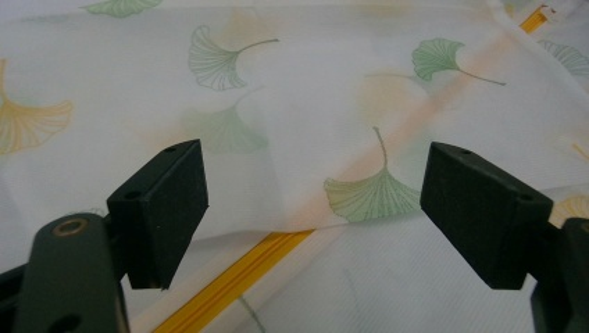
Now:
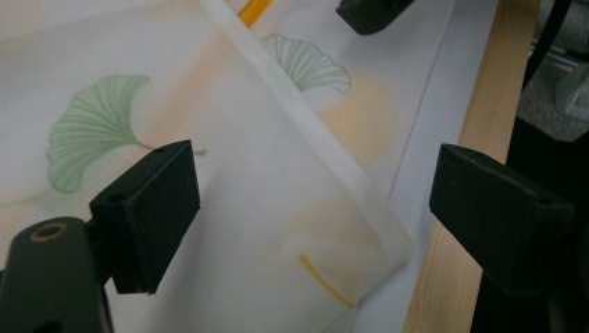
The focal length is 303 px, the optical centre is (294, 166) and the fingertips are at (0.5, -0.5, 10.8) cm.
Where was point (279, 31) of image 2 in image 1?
[548, 39]
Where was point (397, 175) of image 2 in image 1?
out of view
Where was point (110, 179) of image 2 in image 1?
[448, 81]
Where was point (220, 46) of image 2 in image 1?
[507, 39]
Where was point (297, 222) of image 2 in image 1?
[567, 132]
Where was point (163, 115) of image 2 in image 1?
[474, 63]
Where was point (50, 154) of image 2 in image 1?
[414, 62]
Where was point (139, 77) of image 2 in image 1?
[457, 43]
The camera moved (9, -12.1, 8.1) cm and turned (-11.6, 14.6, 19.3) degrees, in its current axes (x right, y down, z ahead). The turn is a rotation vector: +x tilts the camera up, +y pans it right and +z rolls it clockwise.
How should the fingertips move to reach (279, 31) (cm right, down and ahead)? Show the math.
Match in image 1: (548, 39)
Lens distortion: small
Corrected for the turn = (548, 39) rotated by (11.6, -14.6, -19.3) degrees = (400, -80)
Parallax in x = 400 − 279 = 121 px
Pixels from centre = 400 − 294 = 106 px
Depth = (focal length × move right − pixels from centre × move ahead) ÷ parallax = (303 × 9 − 106 × 8.1) ÷ 121 = (2727 − 858.6) ÷ 121 = 1868.4 ÷ 121 = 15.4 cm
Right of the camera = (x − centre x) × depth ÷ focal length = (279 − 294) × 15.4 ÷ 303 = -0.8 cm
Down from the camera = (y − centre y) × depth ÷ focal length = (31 − 166) × 15.4 ÷ 303 = -6.9 cm
Offset = (right, down, depth) − fingertips = (-0.8, -6.9, 15.4) − (0.5, -0.5, 10.8) = (-1.3, -6.4, 4.6) cm
Between the fingers? no
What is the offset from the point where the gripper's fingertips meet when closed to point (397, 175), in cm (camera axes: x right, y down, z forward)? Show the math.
Match in image 1: out of view, so can't triangulate
Estimated depth ≈ 12.6 cm
Right of the camera = (x − centre x) × depth ÷ focal length = (397 − 294) × 12.6 ÷ 303 = 4.3 cm
Down from the camera = (y − centre y) × depth ÷ focal length = (175 − 166) × 12.6 ÷ 303 = 0.4 cm
Offset = (right, down, depth) − fingertips = (4.3, 0.4, 12.6) − (0.5, -0.5, 10.8) = (3.8, 0.9, 1.8) cm
Between the fingers? maybe
